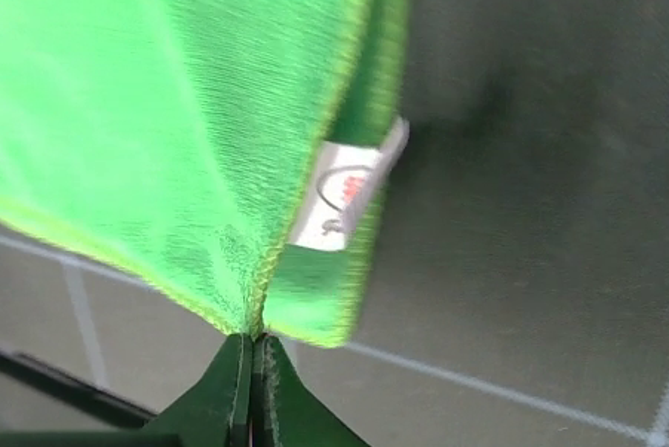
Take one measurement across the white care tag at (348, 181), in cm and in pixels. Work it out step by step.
Actual size ≈ 1.6 cm
Edges: (316, 163), (373, 196)
Apparent size = √((373 - 316)² + (196 - 163)²) = 66 px
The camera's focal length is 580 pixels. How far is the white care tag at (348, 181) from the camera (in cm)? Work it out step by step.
Depth = focal length × actual size / apparent size = 580 × 1.6 / 66 = 14.1 cm
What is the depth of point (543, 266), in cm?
13.5
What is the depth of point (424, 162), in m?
0.14
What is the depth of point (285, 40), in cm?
13.8
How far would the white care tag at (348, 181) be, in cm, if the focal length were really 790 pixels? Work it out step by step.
Depth = focal length × actual size / apparent size = 790 × 1.6 / 66 = 19.2 cm
